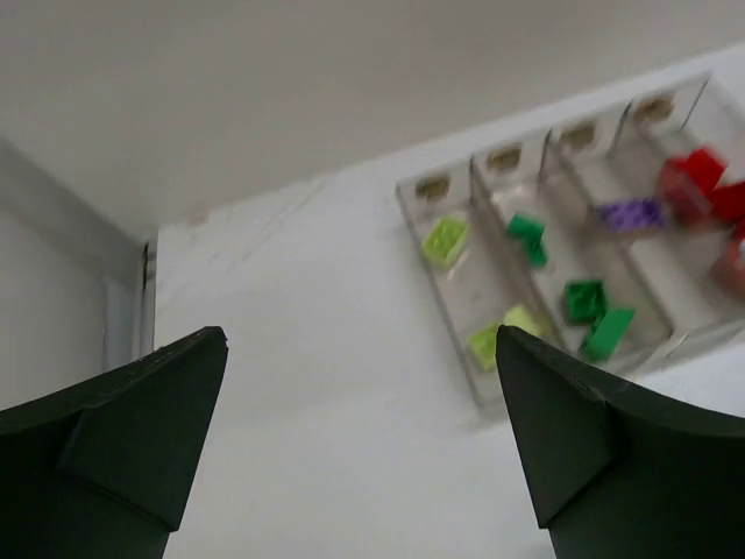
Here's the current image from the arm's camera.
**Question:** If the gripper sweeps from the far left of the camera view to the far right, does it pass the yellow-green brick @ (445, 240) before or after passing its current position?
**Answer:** after

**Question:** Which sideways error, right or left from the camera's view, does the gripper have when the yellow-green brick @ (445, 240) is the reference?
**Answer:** left

